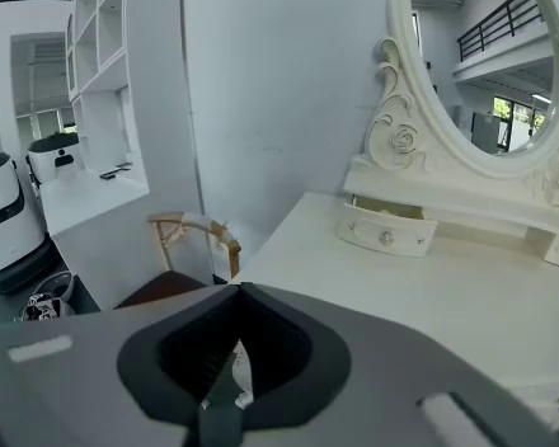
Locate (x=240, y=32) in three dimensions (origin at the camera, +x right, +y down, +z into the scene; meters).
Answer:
(-0.102, -0.637, 0.451)

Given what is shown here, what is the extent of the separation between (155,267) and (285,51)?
0.952 meters

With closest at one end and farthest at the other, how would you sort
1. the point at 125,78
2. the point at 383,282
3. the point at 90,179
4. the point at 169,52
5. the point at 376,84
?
the point at 383,282, the point at 376,84, the point at 169,52, the point at 125,78, the point at 90,179

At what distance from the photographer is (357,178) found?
0.469 meters

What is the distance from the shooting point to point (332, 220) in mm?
482

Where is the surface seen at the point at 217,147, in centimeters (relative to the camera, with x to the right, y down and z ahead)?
(-24.7, -30.9, 71.6)

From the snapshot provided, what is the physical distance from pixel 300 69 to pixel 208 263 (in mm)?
1030

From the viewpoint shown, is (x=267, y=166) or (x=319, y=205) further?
(x=267, y=166)

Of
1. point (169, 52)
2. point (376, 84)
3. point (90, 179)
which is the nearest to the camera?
point (376, 84)

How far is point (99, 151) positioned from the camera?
884 millimetres

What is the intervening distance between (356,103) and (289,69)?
226mm

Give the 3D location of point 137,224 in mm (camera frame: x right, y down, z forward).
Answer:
(-526, 16, 604)

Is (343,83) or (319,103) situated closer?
(343,83)

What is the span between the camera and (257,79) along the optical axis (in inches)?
20.72

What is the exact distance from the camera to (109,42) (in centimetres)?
41.8

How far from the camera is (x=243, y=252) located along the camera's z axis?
94.3 cm

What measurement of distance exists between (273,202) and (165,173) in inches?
17.73

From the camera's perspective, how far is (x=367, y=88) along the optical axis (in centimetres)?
42.7

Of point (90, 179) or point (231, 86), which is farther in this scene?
point (90, 179)

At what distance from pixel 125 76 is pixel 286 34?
2.847ft

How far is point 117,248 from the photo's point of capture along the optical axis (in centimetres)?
54.8

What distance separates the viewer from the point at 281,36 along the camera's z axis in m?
0.426

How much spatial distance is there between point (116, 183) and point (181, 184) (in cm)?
36.6
